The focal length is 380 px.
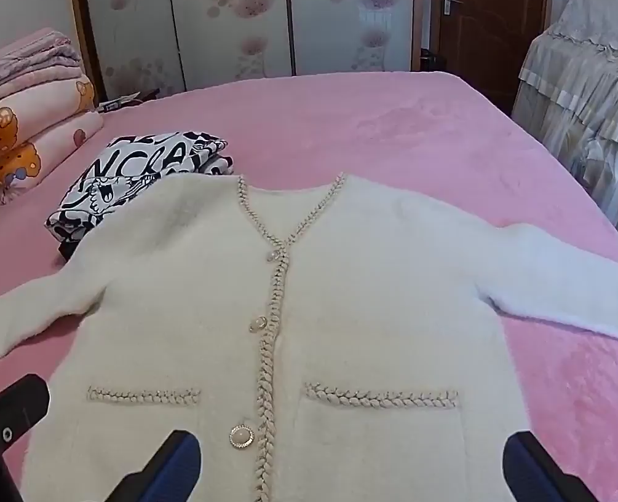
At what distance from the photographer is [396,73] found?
4.778ft

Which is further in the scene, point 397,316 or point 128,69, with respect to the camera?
point 128,69

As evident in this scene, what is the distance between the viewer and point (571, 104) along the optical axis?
1165 millimetres

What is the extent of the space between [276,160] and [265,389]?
56.6 cm

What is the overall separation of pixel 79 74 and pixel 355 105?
1178mm

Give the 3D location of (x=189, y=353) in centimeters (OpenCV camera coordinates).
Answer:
(-13.4, 10.8, 38.8)

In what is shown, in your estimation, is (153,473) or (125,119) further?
(125,119)

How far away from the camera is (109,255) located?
52.8cm

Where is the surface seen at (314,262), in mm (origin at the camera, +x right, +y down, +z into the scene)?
(7, 15, 492)

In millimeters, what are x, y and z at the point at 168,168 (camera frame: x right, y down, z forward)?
(-261, -162, 658)

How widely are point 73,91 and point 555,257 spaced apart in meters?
1.65

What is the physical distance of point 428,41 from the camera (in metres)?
2.43

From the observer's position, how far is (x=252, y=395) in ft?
1.09

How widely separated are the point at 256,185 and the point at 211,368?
417mm

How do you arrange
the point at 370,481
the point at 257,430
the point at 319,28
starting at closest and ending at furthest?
the point at 370,481 < the point at 257,430 < the point at 319,28

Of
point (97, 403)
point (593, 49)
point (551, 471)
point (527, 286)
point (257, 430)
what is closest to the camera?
point (551, 471)

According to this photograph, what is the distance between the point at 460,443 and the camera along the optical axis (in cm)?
27.5

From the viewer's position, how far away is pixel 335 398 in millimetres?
321

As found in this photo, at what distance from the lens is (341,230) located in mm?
541

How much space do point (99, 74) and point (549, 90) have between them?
105.73 inches

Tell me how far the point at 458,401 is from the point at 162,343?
32.7 centimetres

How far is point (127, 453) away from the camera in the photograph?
0.978 feet

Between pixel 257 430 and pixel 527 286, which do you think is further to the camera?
pixel 527 286
